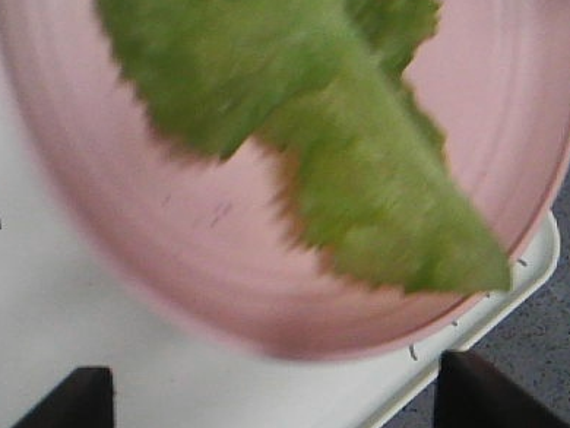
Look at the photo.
Input: What is the remaining forward travel for the fingers to reach the pink plate?
[A] 155 mm
[B] 33 mm
[C] 71 mm
[D] 336 mm
Output: C
Input: To line the hand up with the pink plate, how far left or right, and how far up or down?
[A] 20 mm to the left / 3 mm up
[B] 20 mm to the right / 3 mm up
Output: A
